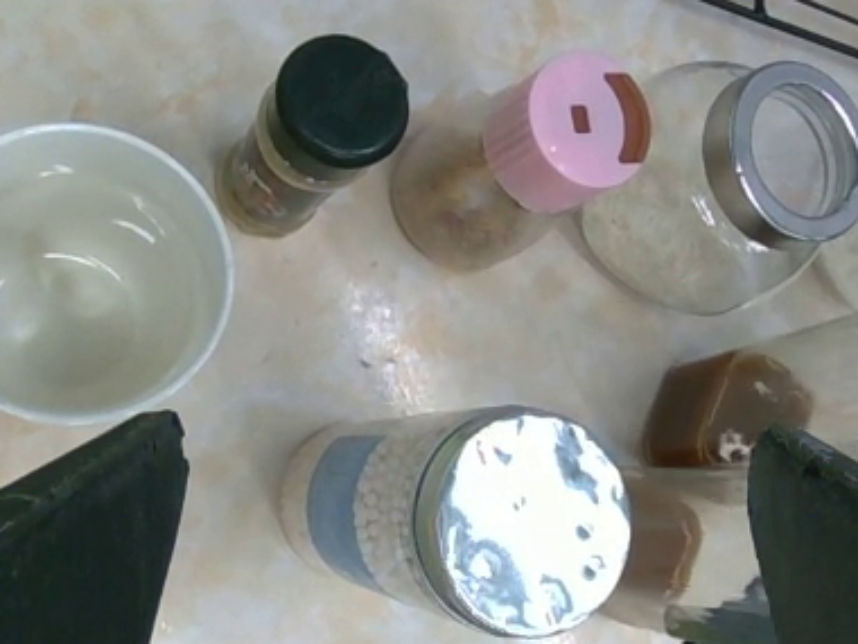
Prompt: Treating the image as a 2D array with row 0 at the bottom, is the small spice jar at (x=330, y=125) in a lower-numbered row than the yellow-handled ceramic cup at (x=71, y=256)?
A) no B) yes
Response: A

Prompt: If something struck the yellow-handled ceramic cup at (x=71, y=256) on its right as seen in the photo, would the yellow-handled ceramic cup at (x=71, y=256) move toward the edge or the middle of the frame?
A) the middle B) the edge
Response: B

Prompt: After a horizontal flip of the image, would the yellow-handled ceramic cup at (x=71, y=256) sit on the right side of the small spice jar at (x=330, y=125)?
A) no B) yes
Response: B

